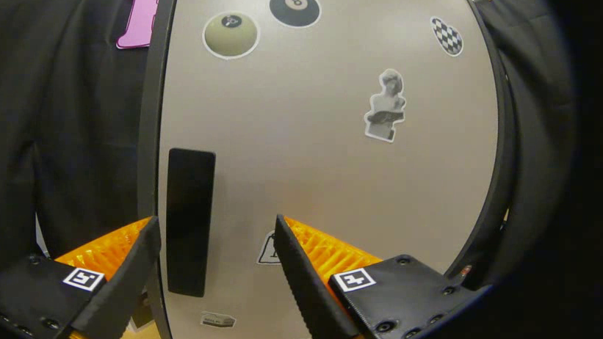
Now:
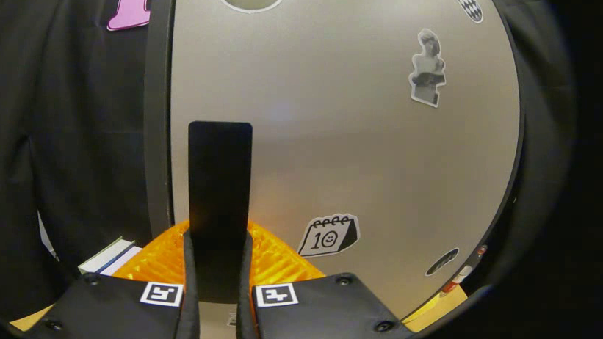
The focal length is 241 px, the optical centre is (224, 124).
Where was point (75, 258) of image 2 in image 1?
hidden
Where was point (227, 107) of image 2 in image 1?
[203, 135]
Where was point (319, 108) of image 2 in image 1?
[280, 139]
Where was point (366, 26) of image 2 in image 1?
[333, 65]
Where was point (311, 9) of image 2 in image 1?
[283, 51]
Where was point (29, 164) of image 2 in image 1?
[31, 168]
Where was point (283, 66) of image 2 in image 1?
[252, 102]
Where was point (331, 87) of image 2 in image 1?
[293, 121]
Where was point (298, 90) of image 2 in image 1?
[263, 123]
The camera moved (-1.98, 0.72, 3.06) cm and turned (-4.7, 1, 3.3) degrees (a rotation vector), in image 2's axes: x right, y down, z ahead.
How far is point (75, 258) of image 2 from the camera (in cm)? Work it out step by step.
In image 1: hidden, so can't triangulate
Estimated depth ≈ 50.9 cm
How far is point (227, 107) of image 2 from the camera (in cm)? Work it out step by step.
In image 1: (203, 135)
Lens distortion: small
With the camera's turn undone = (203, 135) rotated by (4.7, -1, -3.3) degrees = (199, 117)
Disparity in x = 199 − 227 = -28 px
Pixels from centre = 199 − 224 = -25 px
Depth = (focal length × move right − pixels from centre × move ahead) / disparity = (241 × (-1.98) − (-25) × 3.06) / (-28) = (-477.18 − (-76.5)) / (-28) = -400.68 / (-28) = 14.3 cm
